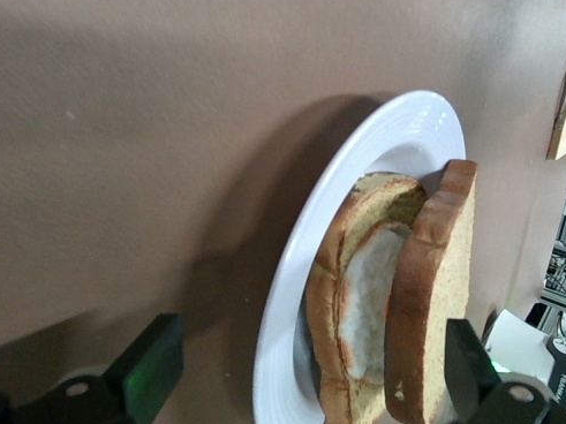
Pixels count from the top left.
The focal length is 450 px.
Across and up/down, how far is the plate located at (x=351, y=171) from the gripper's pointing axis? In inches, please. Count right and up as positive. (0.6, 2.4)
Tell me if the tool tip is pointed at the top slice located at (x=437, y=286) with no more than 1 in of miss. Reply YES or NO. NO
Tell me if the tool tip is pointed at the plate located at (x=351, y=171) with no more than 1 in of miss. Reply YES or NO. NO
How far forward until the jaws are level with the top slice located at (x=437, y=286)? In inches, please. 1.9
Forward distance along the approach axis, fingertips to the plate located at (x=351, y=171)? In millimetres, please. 45
